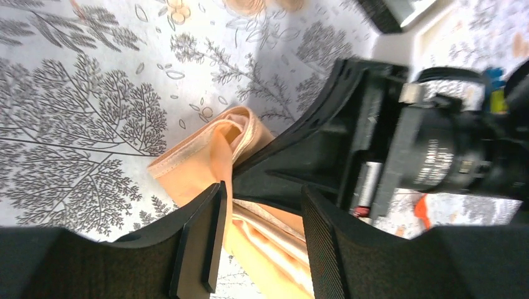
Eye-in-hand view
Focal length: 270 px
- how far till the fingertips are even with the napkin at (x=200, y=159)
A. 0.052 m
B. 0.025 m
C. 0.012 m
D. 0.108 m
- B
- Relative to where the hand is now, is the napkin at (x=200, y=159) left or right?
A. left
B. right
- A
